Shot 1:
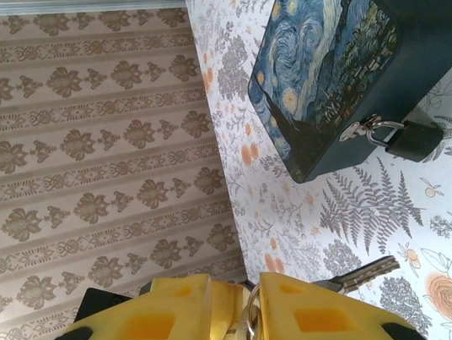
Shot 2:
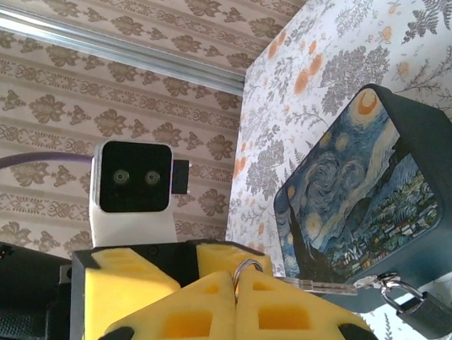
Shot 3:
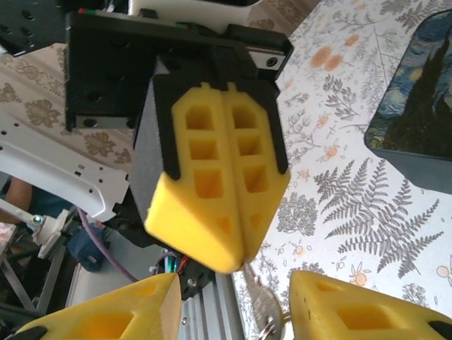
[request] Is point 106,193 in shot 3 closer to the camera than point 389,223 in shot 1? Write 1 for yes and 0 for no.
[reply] 0
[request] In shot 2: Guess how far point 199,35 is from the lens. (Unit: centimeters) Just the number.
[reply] 72.7
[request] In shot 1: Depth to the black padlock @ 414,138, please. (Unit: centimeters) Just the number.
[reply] 24.2
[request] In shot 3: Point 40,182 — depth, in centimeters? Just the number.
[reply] 40.7
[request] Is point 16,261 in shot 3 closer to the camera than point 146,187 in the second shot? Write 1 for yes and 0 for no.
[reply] 0
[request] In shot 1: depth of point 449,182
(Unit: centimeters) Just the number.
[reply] 24.7
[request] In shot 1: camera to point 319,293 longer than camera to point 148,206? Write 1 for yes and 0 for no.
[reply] 0
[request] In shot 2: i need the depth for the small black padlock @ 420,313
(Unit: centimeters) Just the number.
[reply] 23.1
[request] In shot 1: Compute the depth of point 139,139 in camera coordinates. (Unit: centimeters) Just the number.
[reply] 76.7
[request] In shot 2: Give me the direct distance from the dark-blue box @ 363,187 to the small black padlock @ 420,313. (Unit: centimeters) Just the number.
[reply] 9.7
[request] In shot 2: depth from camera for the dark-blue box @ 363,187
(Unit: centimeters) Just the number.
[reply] 23.9
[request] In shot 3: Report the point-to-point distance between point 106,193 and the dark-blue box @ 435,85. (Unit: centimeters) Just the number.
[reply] 38.0
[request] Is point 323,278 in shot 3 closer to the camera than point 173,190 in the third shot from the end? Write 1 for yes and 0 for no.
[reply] 1
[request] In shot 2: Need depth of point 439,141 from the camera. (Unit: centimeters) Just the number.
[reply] 22.7
